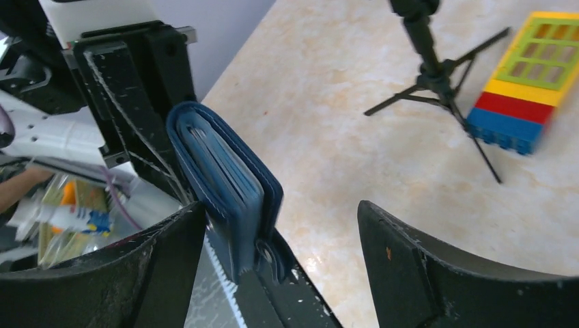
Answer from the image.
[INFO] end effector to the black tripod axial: 16.3cm
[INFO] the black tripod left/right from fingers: right: 10.7cm
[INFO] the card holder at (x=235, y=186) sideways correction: left: 2.0cm
